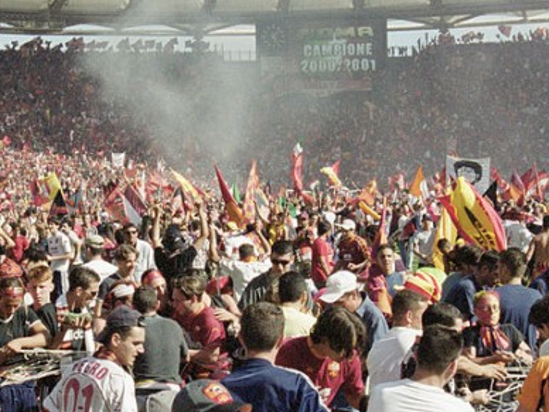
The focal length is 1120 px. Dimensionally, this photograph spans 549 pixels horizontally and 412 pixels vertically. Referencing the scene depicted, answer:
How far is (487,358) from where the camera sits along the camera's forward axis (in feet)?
22.2

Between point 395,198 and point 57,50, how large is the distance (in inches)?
1061

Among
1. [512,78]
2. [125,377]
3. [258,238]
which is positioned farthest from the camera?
[512,78]

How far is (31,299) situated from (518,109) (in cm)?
3985

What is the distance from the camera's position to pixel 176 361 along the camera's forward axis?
250 inches

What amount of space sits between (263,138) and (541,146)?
37.0ft

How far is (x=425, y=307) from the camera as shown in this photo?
6.53 meters

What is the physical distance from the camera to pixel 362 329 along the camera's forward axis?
575 cm

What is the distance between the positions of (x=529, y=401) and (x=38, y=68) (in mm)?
45588

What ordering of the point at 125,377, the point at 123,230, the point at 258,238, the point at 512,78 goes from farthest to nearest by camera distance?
the point at 512,78, the point at 258,238, the point at 123,230, the point at 125,377

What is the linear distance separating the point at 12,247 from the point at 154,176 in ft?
91.3

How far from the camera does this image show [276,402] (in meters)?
4.78

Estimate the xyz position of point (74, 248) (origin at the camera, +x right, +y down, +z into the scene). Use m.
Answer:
(-2.64, 0.56, 14.77)

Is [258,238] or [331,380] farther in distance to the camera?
[258,238]

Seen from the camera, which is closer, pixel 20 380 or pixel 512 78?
pixel 20 380

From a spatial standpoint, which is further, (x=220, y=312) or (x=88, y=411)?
(x=220, y=312)

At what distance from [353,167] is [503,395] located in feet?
127

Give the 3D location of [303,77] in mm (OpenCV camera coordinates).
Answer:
(1198, -5334, 46637)

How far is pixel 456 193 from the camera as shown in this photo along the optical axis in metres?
11.2

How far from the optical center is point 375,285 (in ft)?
31.7

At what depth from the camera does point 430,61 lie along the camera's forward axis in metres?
48.8

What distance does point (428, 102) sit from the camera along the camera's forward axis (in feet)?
156

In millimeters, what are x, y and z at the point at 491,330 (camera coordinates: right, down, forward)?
(1367, 784, 7088)
